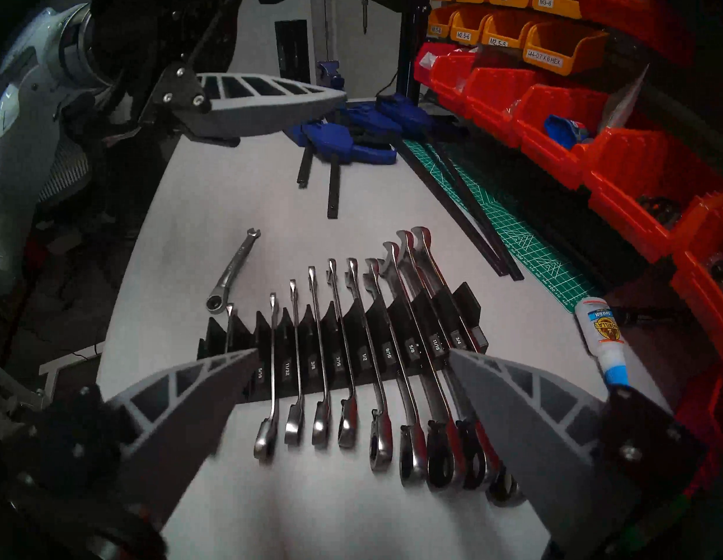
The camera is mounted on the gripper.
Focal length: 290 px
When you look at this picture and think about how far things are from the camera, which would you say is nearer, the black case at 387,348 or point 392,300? The black case at 387,348.
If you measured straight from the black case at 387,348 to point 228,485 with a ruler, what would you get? 14.1 cm.
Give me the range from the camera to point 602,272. 27.7 cm.
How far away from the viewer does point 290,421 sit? 17.9 cm.
